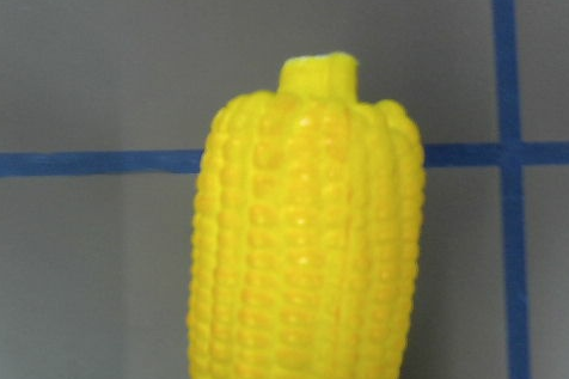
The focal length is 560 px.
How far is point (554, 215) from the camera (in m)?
0.235
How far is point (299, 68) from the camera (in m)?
0.128
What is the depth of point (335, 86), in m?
0.126
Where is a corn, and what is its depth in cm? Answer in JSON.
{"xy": [304, 299], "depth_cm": 11.9}
